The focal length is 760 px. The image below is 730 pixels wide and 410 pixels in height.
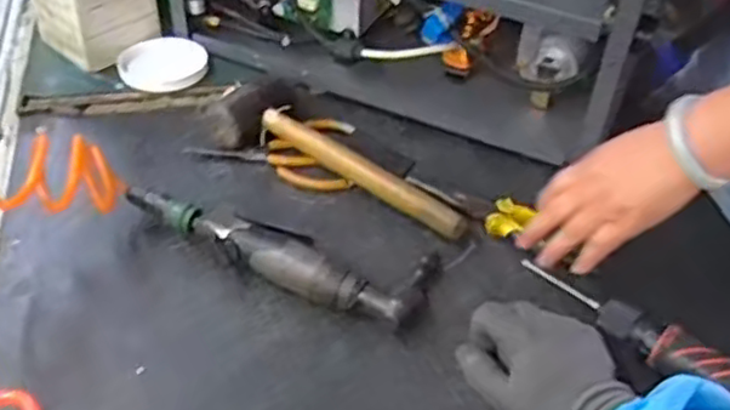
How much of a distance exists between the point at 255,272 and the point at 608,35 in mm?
377

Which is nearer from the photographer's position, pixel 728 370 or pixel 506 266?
pixel 728 370

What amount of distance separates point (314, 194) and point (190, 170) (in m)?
0.129

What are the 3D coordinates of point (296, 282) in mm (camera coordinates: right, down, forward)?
(-59, 66, 645)

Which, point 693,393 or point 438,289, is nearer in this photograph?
point 693,393

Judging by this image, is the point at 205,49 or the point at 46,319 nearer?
the point at 46,319

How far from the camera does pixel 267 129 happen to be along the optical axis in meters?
0.783

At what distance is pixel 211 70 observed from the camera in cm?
90.0

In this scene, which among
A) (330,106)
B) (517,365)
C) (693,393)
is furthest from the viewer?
(330,106)

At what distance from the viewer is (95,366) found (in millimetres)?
602

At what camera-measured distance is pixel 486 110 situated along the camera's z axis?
2.940 ft

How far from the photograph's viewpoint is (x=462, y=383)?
1.950 feet

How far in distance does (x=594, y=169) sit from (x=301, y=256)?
25.4cm

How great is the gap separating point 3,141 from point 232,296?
1.131 ft

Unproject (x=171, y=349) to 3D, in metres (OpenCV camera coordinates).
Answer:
(-0.157, 0.117, 0.612)

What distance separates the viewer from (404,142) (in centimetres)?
84.1

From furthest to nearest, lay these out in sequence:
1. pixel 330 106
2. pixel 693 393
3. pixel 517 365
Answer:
pixel 330 106 → pixel 517 365 → pixel 693 393

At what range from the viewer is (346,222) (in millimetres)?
727

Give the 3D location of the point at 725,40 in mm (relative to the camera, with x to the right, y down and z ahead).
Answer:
(327, -149, 685)

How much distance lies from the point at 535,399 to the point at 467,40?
43.0cm

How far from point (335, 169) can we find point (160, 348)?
247 millimetres

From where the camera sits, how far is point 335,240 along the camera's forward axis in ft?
2.322

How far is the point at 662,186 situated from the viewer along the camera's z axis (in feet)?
1.827
